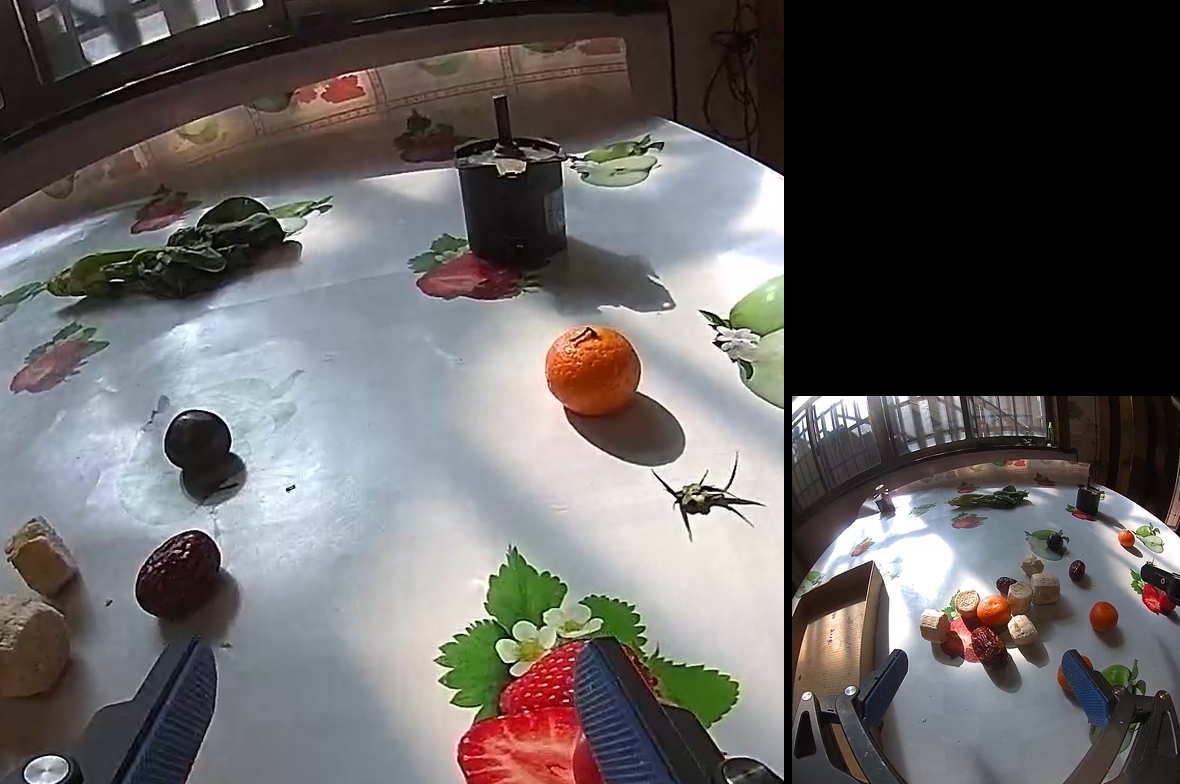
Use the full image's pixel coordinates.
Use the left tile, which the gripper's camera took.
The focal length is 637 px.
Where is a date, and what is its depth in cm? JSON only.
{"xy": [177, 571], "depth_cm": 18.8}
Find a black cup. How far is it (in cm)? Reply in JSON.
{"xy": [512, 202], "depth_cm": 30.3}
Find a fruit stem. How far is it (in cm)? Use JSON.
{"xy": [703, 497], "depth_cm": 18.5}
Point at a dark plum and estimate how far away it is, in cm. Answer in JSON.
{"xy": [198, 438], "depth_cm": 23.7}
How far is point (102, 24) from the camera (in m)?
1.014
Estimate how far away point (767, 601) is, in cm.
15.5
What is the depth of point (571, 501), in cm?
19.8
